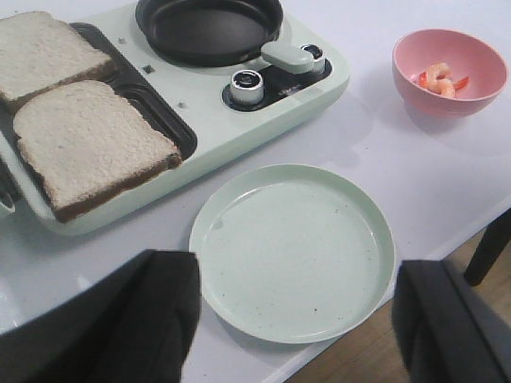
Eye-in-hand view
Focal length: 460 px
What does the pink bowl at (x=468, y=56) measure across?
13.4 centimeters.
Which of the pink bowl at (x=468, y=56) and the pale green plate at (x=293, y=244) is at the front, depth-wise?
The pale green plate.
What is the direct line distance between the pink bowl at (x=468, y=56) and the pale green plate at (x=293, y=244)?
34.2 centimeters.
